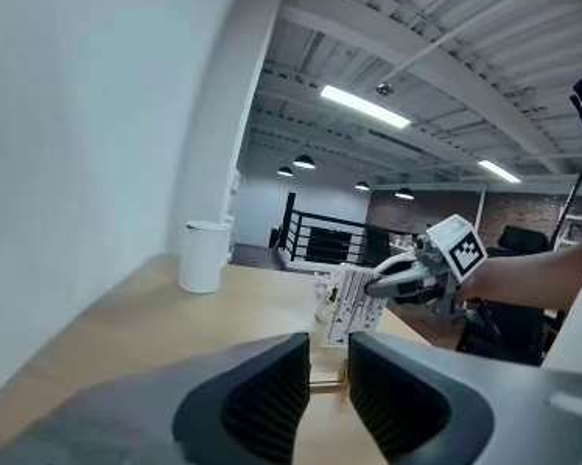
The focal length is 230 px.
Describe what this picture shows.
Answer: A gripper's dark fingers point over a light wooden table with a white cylindrical container, while an arm on the right reaches in with a device bearing a black-and-white marker, in a large room with an exposed ceiling.
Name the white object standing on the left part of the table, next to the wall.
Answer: A white cylindrical container
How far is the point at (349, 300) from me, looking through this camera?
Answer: 38 centimeters
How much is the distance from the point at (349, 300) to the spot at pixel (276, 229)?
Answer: 429 centimeters
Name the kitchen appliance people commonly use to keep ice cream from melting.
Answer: A freezer
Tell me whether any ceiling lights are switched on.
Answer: Yes, there are bright lights on the ceiling.
